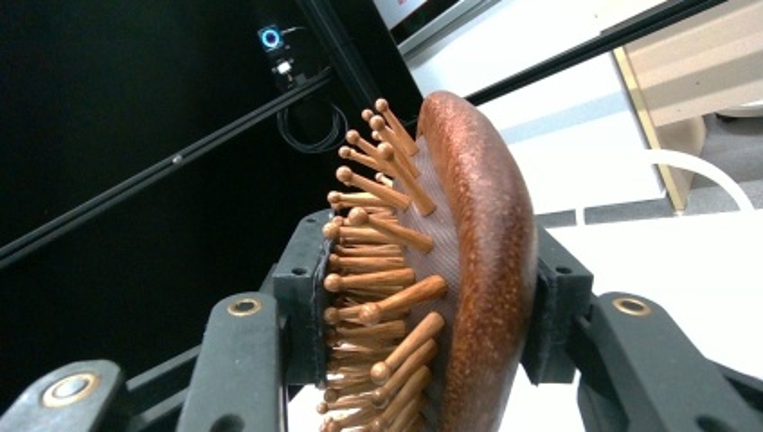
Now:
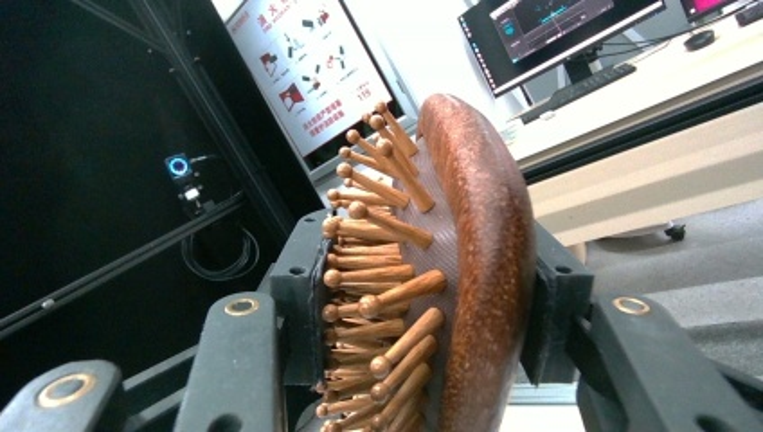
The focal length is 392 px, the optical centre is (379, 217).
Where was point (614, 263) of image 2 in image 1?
[741, 147]
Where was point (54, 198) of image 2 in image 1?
[169, 67]
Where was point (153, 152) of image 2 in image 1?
[248, 24]
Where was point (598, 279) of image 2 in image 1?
[715, 164]
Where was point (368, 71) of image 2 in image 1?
out of view
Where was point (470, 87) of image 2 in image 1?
out of view
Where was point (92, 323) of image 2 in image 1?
[211, 181]
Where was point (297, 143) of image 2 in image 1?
[385, 12]
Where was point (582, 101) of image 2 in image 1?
out of view
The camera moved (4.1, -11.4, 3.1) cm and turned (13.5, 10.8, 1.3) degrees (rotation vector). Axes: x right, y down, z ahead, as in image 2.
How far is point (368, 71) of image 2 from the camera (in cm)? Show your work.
Match in image 1: out of view, so can't triangulate
Depth ≈ 134.8 cm
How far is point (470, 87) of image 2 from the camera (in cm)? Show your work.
Match in image 1: out of view, so can't triangulate
Depth ≈ 149.3 cm
